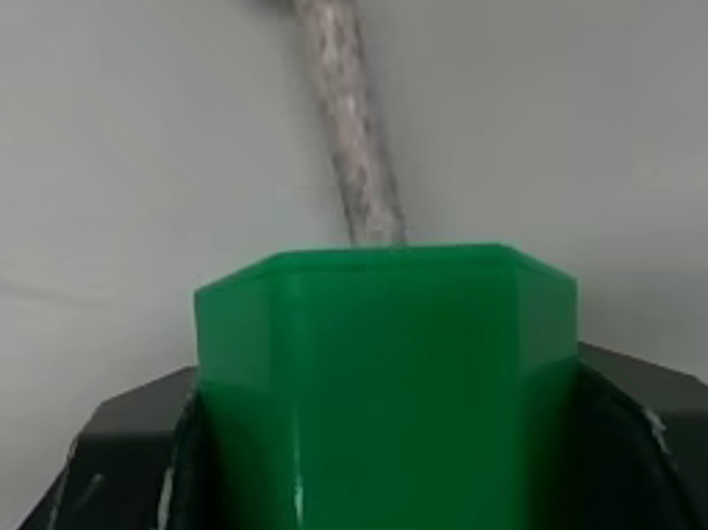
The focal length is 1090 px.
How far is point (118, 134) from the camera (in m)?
0.105
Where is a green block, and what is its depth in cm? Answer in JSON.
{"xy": [384, 389], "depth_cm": 7.7}
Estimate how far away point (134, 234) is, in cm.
10.4
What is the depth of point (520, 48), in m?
0.106
